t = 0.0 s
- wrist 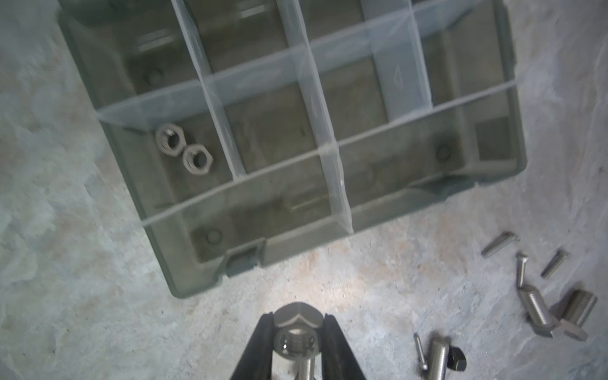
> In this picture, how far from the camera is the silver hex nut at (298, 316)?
9.8 cm.
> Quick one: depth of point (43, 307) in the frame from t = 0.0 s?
20.1 cm.
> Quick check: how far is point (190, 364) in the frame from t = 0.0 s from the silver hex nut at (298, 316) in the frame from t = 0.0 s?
19.6 cm.
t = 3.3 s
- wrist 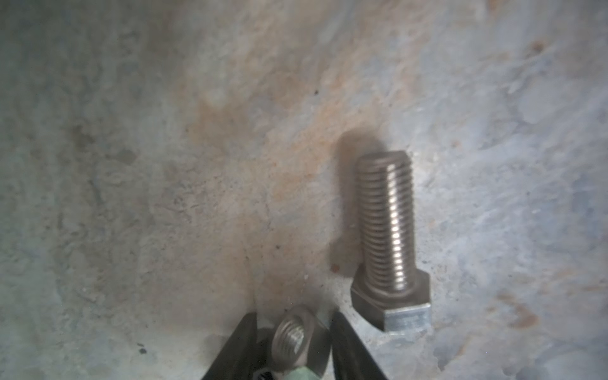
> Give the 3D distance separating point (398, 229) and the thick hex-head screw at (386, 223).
0.4 cm.
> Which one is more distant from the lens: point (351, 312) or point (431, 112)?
Point (351, 312).
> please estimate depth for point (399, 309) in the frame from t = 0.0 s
23.1 cm.
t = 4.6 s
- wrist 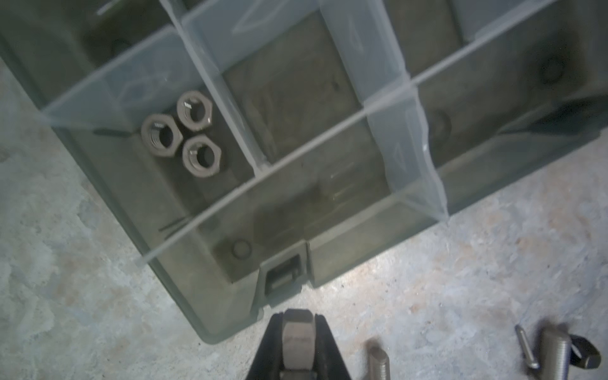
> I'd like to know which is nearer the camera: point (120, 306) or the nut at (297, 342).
The nut at (297, 342).
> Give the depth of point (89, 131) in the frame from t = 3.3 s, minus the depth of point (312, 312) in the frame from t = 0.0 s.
-3.7 cm.
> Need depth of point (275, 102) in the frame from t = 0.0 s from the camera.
19.2 cm.
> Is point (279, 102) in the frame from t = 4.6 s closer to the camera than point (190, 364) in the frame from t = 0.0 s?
Yes.
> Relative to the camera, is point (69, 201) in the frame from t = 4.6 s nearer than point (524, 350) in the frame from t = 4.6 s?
Yes.
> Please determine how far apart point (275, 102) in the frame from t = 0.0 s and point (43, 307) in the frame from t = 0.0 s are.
28.4 cm.
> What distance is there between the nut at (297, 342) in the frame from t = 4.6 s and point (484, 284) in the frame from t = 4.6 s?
18.8 cm.
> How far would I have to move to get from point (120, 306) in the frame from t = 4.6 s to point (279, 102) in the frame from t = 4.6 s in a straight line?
19.3 cm.
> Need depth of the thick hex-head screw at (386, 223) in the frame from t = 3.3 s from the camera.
6.4 cm.
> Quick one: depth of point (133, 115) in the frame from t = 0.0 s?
14.9 cm.
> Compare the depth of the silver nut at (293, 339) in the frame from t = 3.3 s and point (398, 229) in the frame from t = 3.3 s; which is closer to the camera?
Point (398, 229) in the frame from t = 3.3 s.
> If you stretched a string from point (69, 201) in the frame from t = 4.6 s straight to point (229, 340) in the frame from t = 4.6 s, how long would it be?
15.6 cm.
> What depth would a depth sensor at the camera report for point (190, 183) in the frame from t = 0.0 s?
19.5 cm.
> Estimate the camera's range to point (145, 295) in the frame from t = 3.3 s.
8.9 cm.
